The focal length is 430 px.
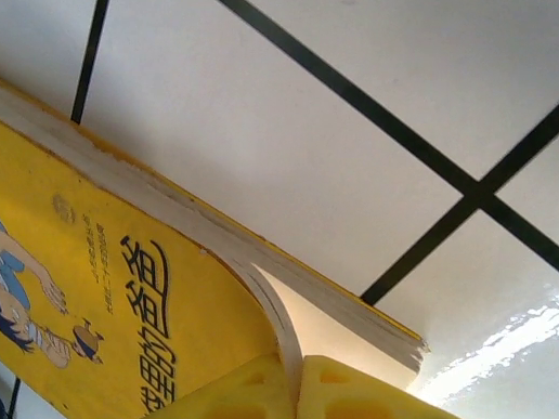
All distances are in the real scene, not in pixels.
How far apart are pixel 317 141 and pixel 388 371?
0.06 metres

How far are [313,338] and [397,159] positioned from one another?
5.4 centimetres

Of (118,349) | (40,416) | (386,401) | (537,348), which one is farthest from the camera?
(40,416)

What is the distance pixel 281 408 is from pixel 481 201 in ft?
0.18

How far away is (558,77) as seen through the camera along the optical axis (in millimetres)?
72

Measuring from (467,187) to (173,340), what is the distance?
0.09 meters

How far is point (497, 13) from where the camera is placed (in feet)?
0.24

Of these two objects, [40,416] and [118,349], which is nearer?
[118,349]

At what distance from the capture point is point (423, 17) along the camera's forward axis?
0.257ft

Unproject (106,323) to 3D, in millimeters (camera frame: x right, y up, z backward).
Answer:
(-57, -37, -139)

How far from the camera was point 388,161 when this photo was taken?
0.09 metres

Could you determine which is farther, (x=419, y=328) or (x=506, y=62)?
(x=419, y=328)

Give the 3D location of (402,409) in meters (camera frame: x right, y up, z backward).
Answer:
(0.019, -0.032, -0.066)

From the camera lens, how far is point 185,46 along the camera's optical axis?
0.344ft

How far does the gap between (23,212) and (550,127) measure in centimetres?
14.4

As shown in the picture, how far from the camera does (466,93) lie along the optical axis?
3.13 inches

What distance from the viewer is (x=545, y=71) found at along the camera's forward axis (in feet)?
0.24

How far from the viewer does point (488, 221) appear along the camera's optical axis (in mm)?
86

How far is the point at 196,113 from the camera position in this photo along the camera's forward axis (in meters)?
0.11

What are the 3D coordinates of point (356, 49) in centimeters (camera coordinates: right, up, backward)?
(1.5, 3.2, -8.6)

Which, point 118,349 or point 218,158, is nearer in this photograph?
point 218,158

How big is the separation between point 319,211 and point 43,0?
0.10 metres

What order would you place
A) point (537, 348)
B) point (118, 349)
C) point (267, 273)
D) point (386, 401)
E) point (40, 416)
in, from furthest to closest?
point (40, 416) → point (118, 349) → point (267, 273) → point (537, 348) → point (386, 401)
